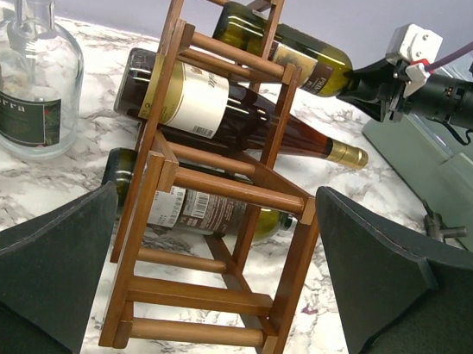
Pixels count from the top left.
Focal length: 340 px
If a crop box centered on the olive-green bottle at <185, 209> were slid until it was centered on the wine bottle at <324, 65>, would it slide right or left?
right
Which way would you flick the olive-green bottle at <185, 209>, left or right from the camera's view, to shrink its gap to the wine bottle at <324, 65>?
right
